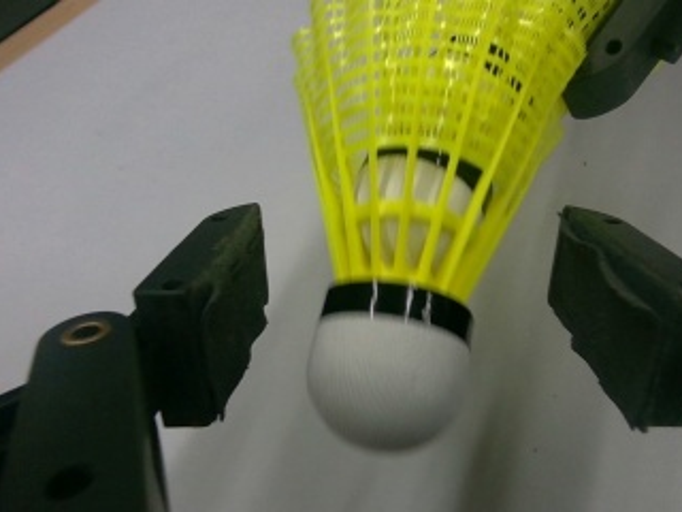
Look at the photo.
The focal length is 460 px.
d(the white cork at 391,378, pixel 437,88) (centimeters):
5.9
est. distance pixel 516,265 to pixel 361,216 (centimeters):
8.8
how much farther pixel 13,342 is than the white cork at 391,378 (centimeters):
10.6
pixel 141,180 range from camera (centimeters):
22.8
